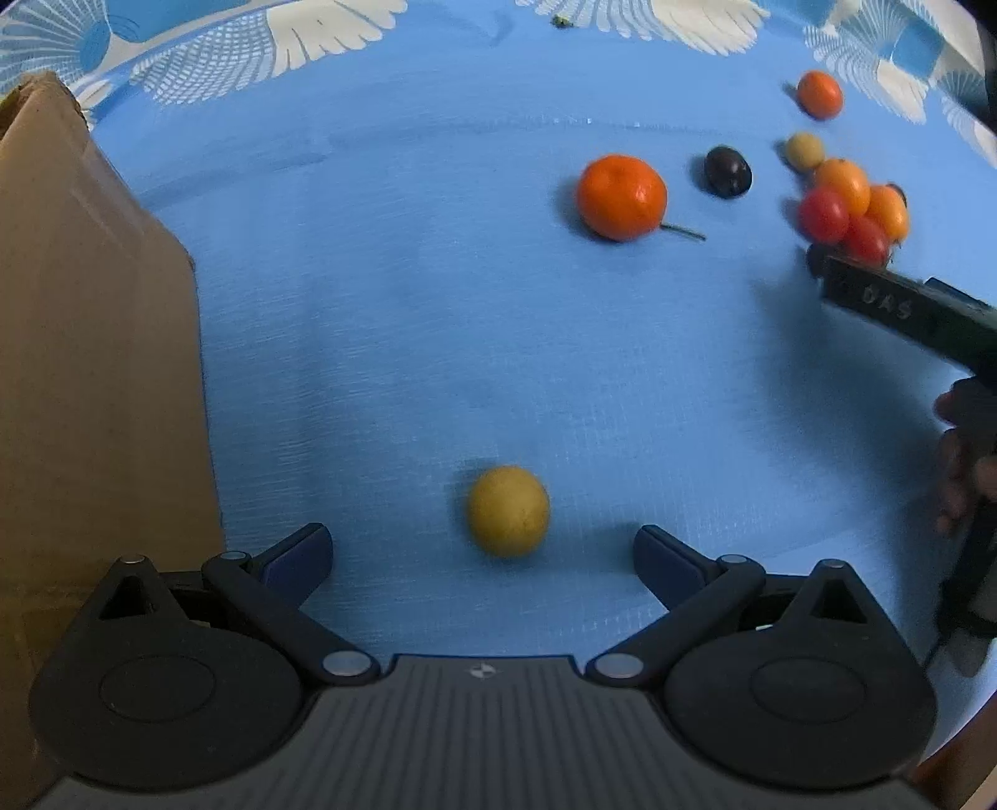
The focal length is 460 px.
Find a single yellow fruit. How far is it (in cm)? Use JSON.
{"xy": [508, 511], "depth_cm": 14.0}
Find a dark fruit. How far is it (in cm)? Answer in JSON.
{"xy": [726, 172], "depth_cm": 18.3}
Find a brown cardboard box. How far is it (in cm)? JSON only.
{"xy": [95, 374], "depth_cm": 9.9}
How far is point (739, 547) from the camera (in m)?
0.152
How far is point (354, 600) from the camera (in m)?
0.149
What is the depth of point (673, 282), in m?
0.181
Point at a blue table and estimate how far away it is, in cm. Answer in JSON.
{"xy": [435, 311], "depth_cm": 17.6}
